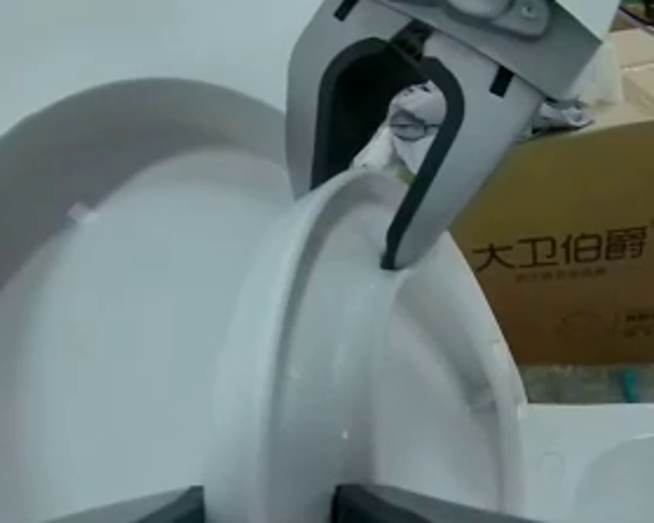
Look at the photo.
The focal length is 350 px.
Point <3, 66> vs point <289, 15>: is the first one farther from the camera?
No.

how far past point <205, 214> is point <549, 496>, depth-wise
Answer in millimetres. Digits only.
157

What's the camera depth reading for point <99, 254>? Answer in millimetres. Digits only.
133

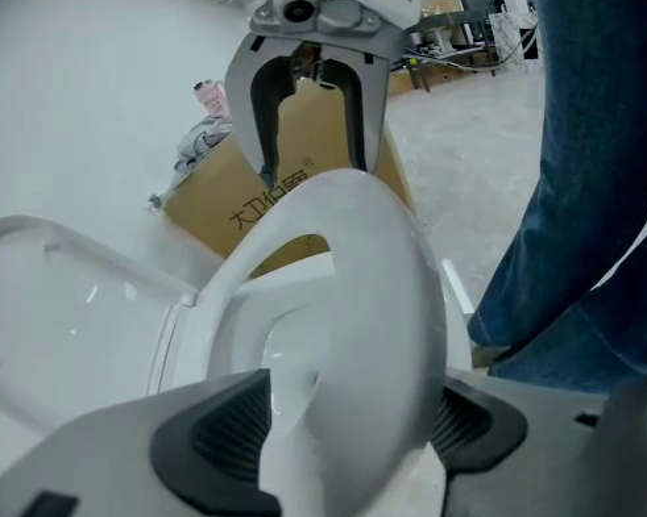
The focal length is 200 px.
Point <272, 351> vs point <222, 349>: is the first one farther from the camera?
Yes.

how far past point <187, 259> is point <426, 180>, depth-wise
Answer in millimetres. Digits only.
179

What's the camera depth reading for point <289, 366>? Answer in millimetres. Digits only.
432

